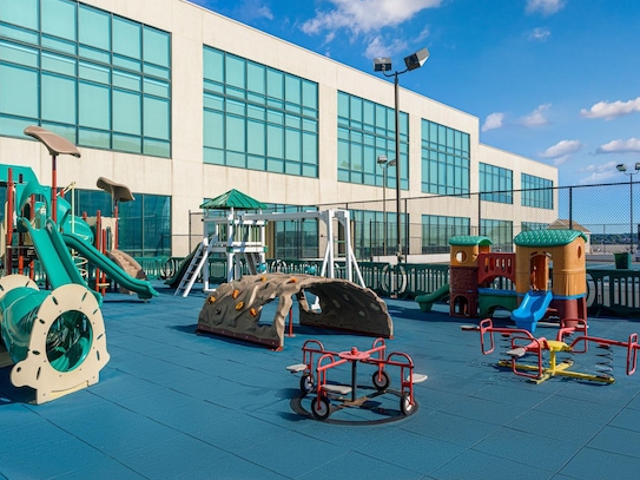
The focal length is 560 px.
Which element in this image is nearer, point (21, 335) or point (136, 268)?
point (21, 335)

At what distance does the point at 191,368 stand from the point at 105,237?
14.0 m

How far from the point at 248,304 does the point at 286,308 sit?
4.54 ft

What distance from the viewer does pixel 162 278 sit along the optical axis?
2650 cm

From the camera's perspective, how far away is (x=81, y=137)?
2360 cm

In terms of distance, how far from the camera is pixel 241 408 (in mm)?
6676

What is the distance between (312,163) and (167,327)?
23.1 meters

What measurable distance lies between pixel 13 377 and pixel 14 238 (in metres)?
10.5

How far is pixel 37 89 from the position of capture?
72.9 ft

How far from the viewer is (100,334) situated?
7.85 metres

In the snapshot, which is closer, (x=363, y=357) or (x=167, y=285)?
(x=363, y=357)

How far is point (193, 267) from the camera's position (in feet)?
67.7

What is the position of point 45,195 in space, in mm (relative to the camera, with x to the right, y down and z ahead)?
(-8558, -1396, 17441)

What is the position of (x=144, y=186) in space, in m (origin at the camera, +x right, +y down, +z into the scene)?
(-8.16, -2.47, 26.07)

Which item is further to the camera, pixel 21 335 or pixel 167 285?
pixel 167 285

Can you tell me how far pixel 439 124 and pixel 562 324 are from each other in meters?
36.8

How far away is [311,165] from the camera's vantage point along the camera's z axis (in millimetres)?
34785

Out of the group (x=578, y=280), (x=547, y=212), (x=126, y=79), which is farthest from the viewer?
(x=547, y=212)

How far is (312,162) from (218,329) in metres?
24.2

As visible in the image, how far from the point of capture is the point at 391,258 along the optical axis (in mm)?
36595

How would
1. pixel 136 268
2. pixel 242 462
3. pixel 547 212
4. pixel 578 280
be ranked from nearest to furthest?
pixel 242 462, pixel 578 280, pixel 136 268, pixel 547 212

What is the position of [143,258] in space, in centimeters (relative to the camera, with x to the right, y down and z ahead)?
(-816, 87, 2590)

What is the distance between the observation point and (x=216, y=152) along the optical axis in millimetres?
29306
